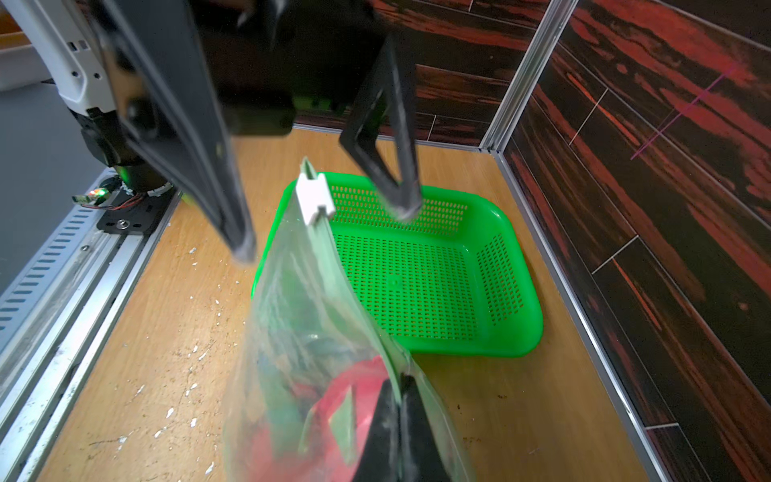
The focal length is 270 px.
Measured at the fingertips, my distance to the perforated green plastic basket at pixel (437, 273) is 0.41 m.
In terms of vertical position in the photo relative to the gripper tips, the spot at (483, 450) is further down.
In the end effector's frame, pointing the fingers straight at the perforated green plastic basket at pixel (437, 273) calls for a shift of 0.08 m right and 0.19 m down.
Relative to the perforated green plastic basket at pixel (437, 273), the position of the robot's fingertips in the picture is lower.
